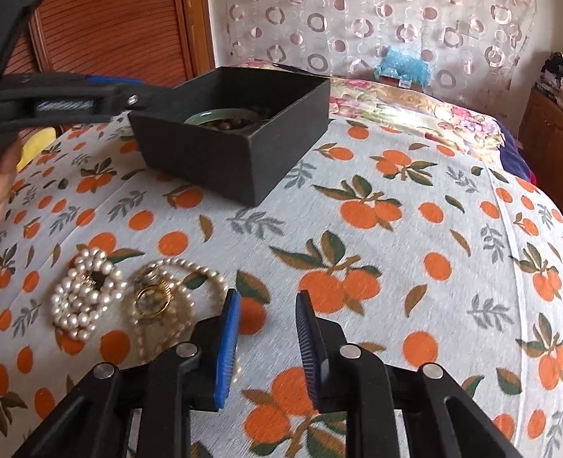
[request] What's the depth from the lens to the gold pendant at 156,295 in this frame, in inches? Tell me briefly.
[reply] I'd estimate 5.5 in.
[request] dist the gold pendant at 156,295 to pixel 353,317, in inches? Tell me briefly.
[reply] The distance is about 4.2 in.
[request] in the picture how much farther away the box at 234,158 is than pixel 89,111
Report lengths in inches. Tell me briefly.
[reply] The gap is 2.4 in.
